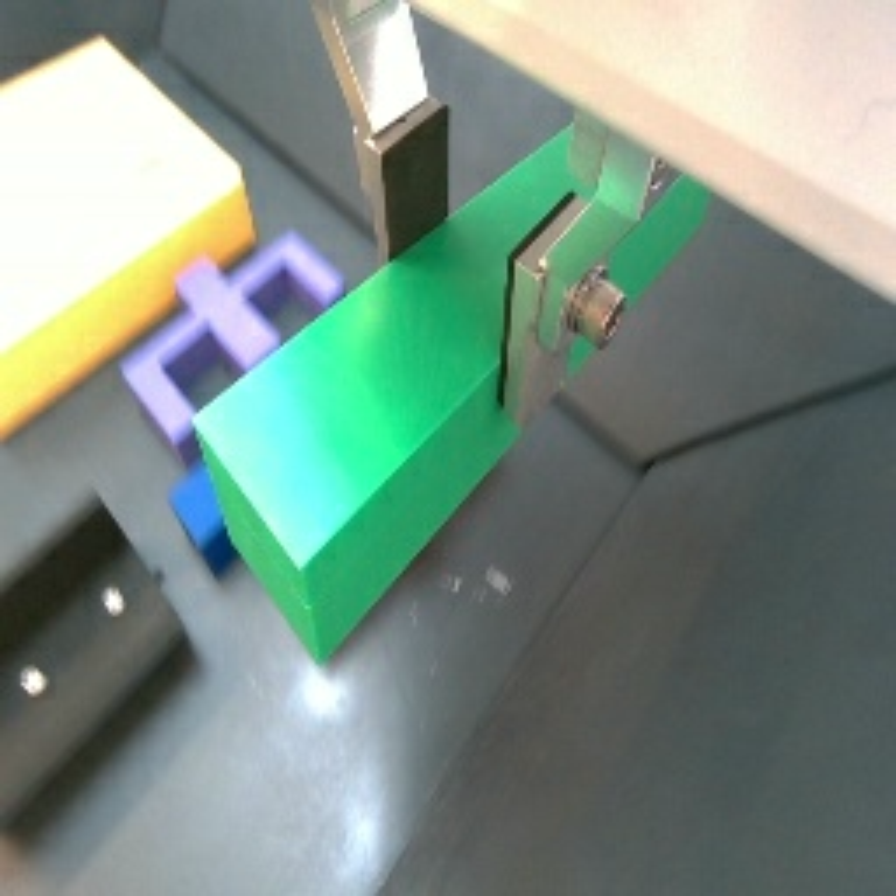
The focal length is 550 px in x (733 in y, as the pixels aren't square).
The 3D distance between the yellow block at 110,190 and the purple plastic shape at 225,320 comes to 13.4 cm.
